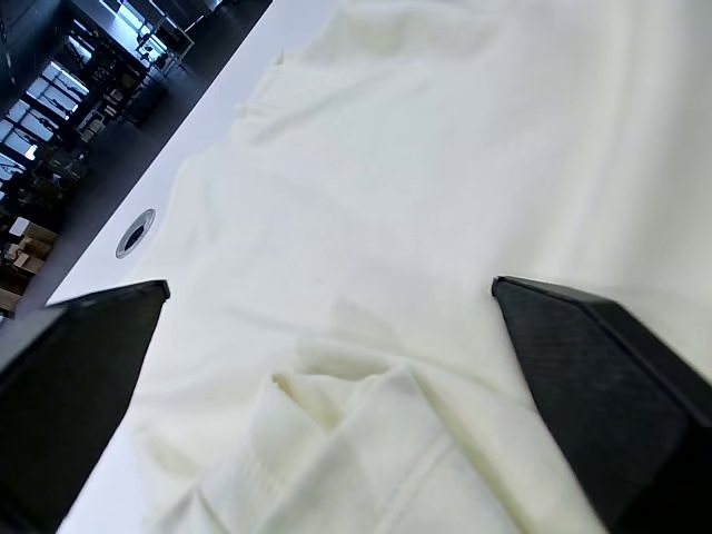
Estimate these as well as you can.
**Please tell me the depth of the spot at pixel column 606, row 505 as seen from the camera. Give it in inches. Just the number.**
2.4

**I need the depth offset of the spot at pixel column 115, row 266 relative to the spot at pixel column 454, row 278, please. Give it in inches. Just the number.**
9.5

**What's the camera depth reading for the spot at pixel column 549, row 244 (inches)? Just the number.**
4.0

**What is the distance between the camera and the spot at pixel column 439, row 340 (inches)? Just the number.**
4.1

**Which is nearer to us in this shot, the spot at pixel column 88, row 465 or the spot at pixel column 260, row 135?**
spot at pixel column 88, row 465

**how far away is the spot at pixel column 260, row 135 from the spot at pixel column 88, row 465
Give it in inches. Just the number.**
11.2

